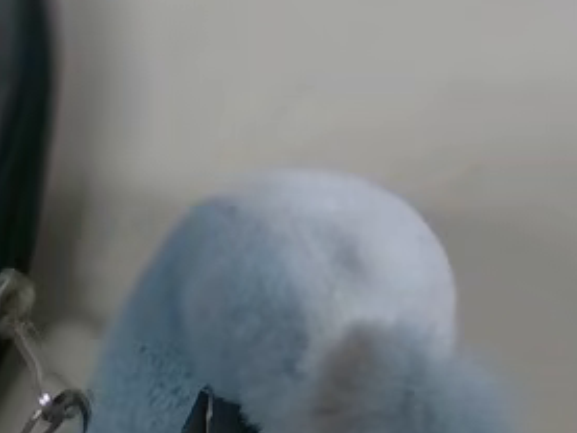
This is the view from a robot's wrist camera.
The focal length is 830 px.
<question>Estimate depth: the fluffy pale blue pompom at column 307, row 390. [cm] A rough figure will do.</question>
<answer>The fluffy pale blue pompom at column 307, row 390 appears at a camera distance of 7 centimeters.</answer>
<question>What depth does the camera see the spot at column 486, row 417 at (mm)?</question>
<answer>From the viewpoint of this photo, the spot at column 486, row 417 is 67 millimeters away.</answer>
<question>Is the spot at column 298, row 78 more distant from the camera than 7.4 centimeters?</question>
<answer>yes</answer>
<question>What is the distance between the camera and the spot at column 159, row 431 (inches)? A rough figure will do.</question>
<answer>Relative to the camera, the spot at column 159, row 431 sits at a depth of 4 inches.</answer>
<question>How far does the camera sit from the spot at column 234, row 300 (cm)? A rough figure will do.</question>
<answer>From the viewpoint of this photo, the spot at column 234, row 300 is 9 centimeters away.</answer>
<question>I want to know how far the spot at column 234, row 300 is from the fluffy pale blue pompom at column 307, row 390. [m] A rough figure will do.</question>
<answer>The spot at column 234, row 300 and the fluffy pale blue pompom at column 307, row 390 sit about 0.02 meters from each other.</answer>
